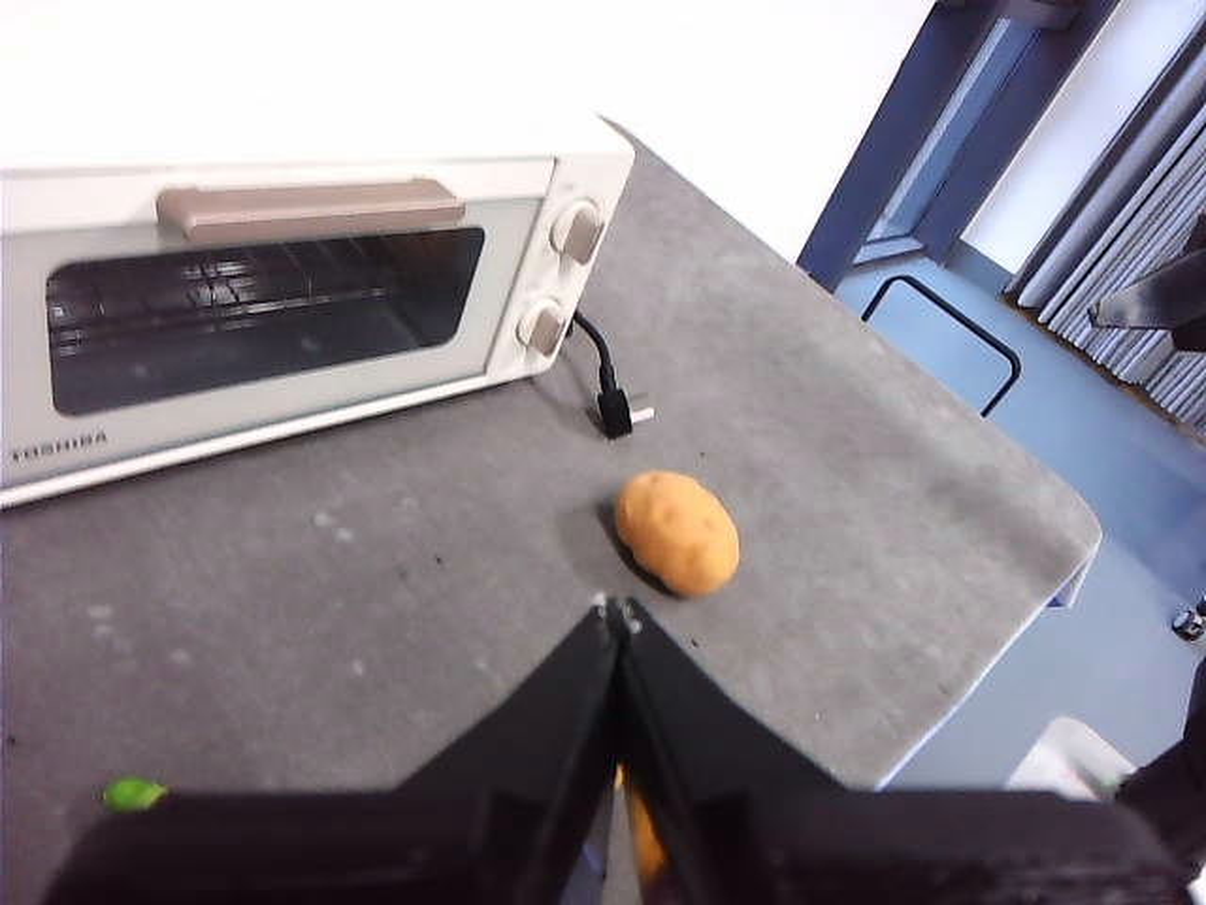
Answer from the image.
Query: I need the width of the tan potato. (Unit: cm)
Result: 8.9 cm
